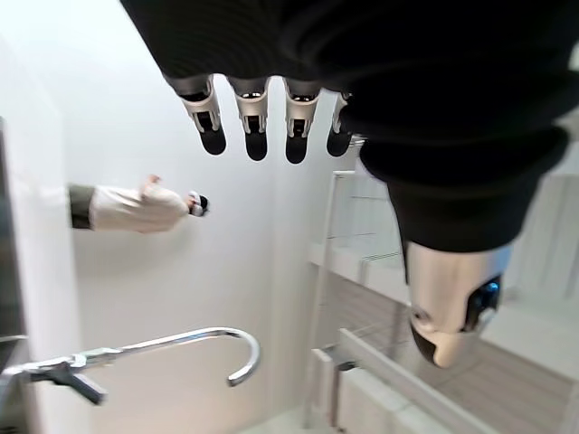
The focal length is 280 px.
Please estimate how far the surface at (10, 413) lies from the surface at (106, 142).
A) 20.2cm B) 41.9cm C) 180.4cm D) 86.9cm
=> C) 180.4cm
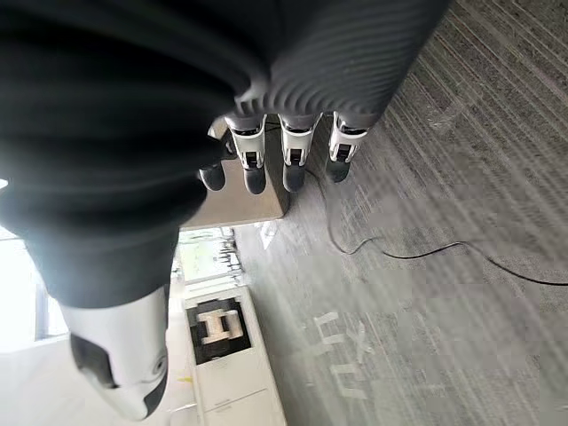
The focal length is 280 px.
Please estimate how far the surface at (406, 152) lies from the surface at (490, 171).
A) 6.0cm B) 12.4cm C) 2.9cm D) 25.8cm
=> D) 25.8cm
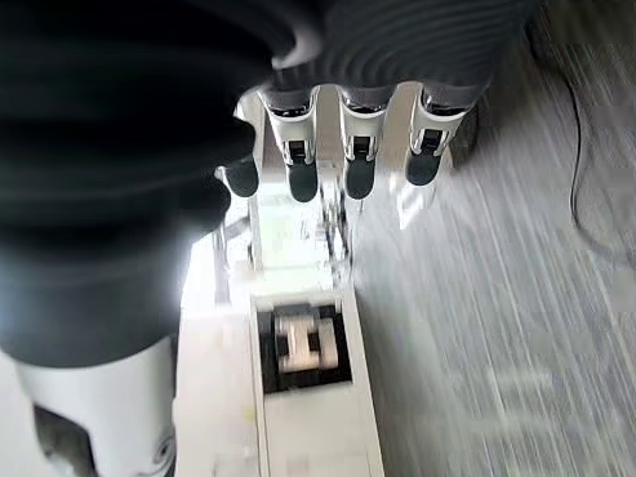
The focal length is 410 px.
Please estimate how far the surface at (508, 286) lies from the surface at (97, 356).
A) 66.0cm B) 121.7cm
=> B) 121.7cm
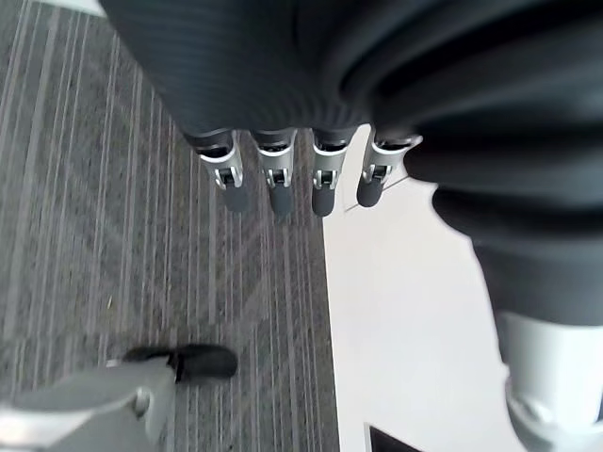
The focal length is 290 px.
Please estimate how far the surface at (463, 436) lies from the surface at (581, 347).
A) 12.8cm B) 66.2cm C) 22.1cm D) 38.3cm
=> D) 38.3cm
